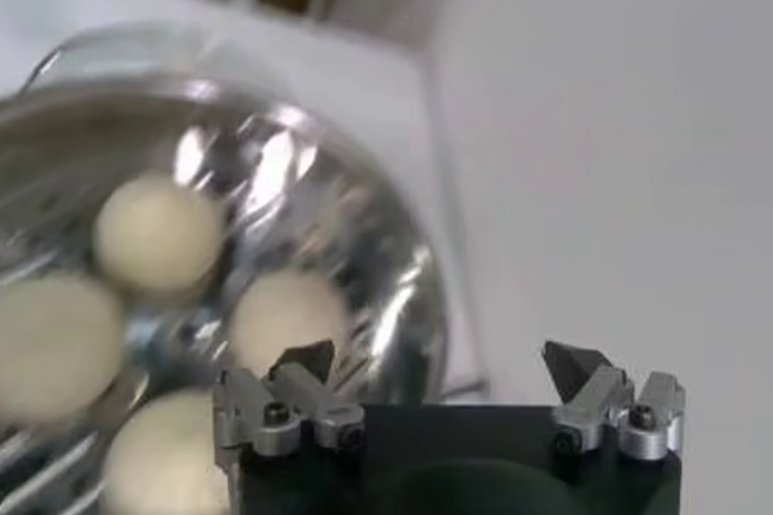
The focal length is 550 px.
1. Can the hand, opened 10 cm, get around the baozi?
Yes.
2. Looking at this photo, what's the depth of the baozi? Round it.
About 34 cm.
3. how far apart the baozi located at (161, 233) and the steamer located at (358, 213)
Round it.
About 13 cm, straight-line.
